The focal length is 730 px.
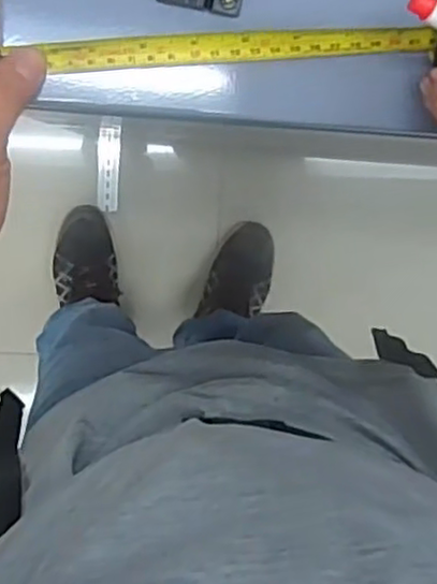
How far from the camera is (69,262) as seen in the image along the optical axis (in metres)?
1.213

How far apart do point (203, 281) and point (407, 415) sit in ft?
2.609

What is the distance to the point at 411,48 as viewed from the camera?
366 mm

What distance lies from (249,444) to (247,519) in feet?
0.154

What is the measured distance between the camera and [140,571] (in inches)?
11.05

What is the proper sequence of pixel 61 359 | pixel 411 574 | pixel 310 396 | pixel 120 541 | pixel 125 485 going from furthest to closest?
pixel 61 359 → pixel 310 396 → pixel 125 485 → pixel 120 541 → pixel 411 574

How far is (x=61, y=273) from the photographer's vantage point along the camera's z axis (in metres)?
1.219

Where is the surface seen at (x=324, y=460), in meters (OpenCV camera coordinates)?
(0.045, 0.072, 0.335)

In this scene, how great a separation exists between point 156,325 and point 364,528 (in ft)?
3.447

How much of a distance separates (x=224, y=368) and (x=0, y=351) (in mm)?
771

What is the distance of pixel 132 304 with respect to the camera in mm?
1309

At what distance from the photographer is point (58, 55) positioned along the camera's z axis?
0.346 m

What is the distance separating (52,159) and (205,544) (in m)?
1.006

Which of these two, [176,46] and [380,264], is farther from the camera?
[380,264]

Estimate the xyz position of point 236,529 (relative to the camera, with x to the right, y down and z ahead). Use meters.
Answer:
(0.006, 0.089, 0.290)

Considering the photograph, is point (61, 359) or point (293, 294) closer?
point (61, 359)

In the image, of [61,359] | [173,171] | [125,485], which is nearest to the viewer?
[125,485]

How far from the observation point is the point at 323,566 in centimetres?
27.3

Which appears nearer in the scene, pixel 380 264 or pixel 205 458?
pixel 205 458

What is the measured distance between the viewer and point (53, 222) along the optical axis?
122.5cm

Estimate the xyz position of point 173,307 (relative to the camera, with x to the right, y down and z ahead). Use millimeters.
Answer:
(-82, 26, 1319)

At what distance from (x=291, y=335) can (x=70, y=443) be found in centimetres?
38.7

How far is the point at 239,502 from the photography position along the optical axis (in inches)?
11.82
